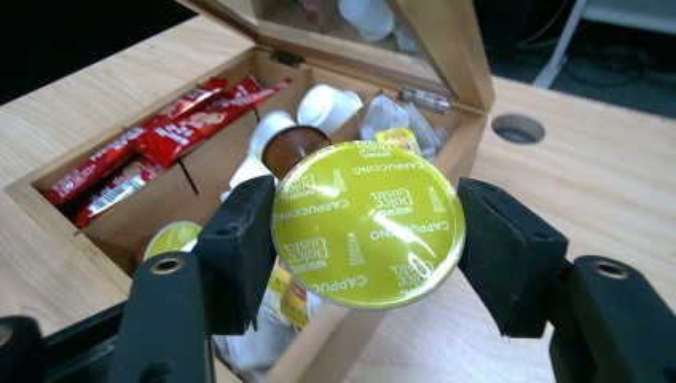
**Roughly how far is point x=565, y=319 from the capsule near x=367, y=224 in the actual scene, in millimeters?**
45

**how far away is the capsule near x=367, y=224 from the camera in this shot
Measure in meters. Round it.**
0.09

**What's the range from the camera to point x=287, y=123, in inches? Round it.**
11

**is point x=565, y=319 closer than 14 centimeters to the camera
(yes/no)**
yes

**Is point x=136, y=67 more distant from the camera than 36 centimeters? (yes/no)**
yes

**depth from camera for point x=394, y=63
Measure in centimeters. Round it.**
24

